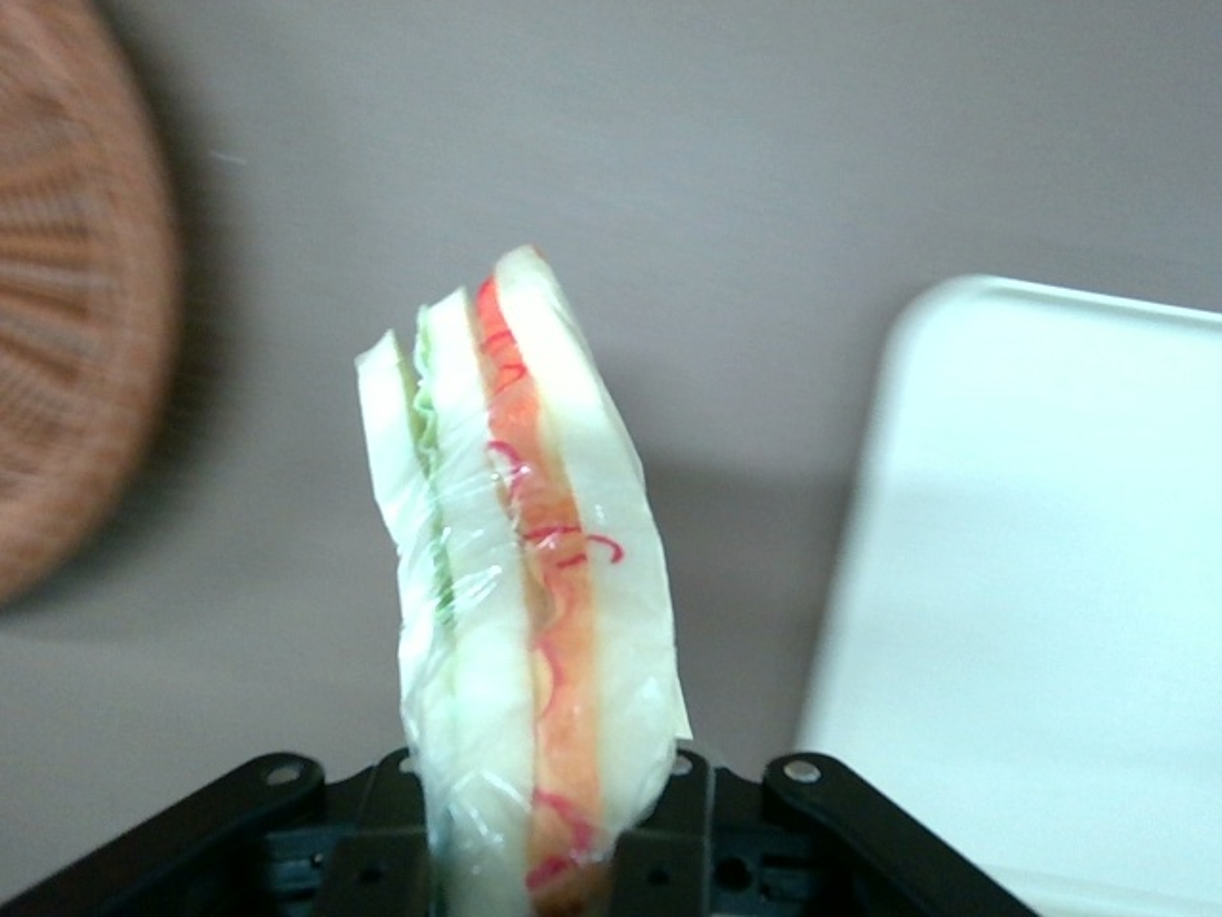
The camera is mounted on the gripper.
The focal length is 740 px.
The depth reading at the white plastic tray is 0.305 m.
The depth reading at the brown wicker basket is 0.283 m.
